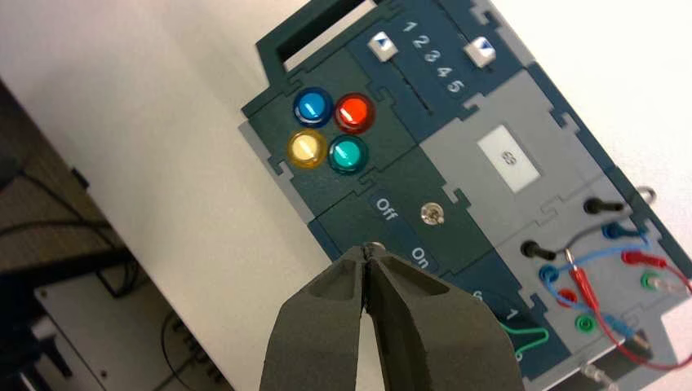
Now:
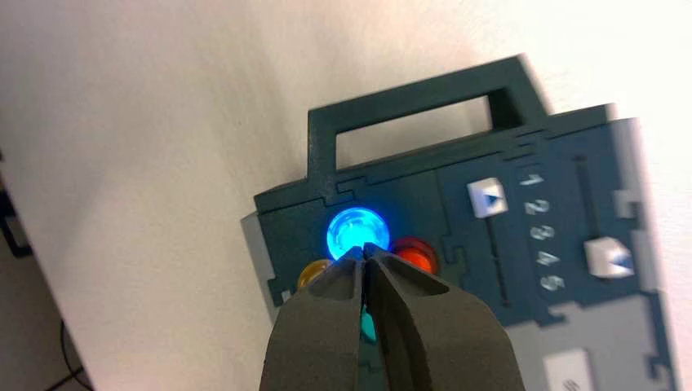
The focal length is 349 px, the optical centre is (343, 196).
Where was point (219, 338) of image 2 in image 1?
[267, 259]
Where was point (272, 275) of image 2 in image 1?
[269, 155]
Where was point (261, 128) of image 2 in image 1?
[245, 96]
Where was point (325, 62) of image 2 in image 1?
hidden
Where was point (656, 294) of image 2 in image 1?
[535, 65]
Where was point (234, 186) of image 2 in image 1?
[241, 143]
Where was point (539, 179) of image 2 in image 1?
[414, 24]
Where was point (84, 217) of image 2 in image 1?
[150, 205]
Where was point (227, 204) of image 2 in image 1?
[240, 157]
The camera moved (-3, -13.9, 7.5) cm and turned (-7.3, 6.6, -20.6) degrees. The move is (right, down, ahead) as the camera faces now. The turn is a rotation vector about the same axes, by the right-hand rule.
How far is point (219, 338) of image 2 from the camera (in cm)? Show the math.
In image 1: (267, 259)
Lens distortion: small
With the camera's turn undone = (267, 259) rotated by (7.3, -6.6, 20.6) degrees = (215, 178)
Shift in y = 178 - 338 = -160 px
Pixels from centre = 178 - 196 = -18 px
Depth = (focal length * move down - pixels from centre * move ahead) / shift = (349 * (-13.9) - (-18) * 7.5) / (-160) = (-4851.1 - (-135)) / (-160) = -4716.1 / (-160) = 29.5 cm
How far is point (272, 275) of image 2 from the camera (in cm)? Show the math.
In image 1: (269, 155)
Lens distortion: small
With the camera's turn undone = (269, 155) rotated by (7.3, -6.6, 20.6) degrees = (253, 75)
Shift in y = 75 - 275 = -200 px
Pixels from centre = 75 - 196 = -121 px
Depth = (focal length * move down - pixels from centre * move ahead) / shift = (349 * (-13.9) - (-121) * 7.5) / (-200) = (-4851.1 - (-907.5)) / (-200) = -3943.6 / (-200) = 19.7 cm
